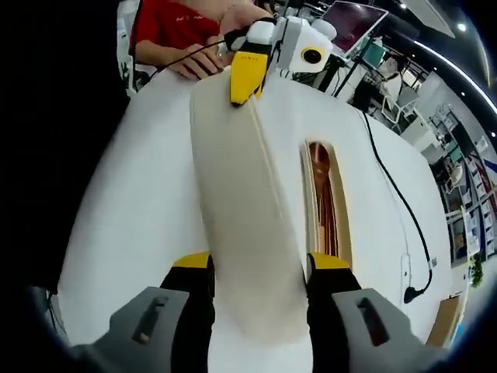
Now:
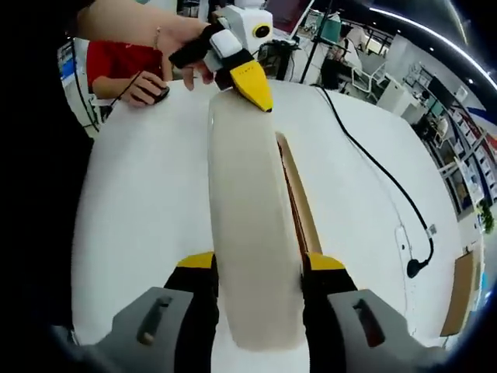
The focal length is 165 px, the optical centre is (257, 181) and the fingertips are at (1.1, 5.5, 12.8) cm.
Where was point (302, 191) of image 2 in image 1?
[343, 205]
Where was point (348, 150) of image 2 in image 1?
[377, 173]
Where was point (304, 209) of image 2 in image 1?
[342, 225]
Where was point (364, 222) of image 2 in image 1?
[380, 244]
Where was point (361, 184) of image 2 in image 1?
[383, 208]
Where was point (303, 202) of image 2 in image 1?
[342, 218]
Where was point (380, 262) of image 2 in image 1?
[385, 282]
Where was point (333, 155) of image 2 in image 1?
[365, 175]
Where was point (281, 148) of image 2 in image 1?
[327, 157]
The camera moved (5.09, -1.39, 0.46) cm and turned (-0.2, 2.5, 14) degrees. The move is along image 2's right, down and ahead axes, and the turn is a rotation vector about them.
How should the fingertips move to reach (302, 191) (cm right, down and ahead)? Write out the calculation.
In image 1: (343, 205)
Lens distortion: too large to triangulate
Estimated depth: about 19.5 cm
Right of the camera: about 5.5 cm
Down from the camera: about 1.2 cm
Offset = (right, down, depth) - fingertips = (5.5, 1.2, 19.5) - (1.1, 5.5, 12.8) = (4.4, -4.3, 6.7) cm
Between the fingers? no
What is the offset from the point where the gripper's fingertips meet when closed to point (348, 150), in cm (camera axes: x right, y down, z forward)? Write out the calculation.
In image 1: (377, 173)
Lens distortion: too large to triangulate
Estimated depth: about 28.7 cm
Right of the camera: about 18.0 cm
Down from the camera: about -6.2 cm
Offset = (right, down, depth) - fingertips = (18.0, -6.2, 28.7) - (1.1, 5.5, 12.8) = (16.9, -11.7, 15.9) cm
Between the fingers? no
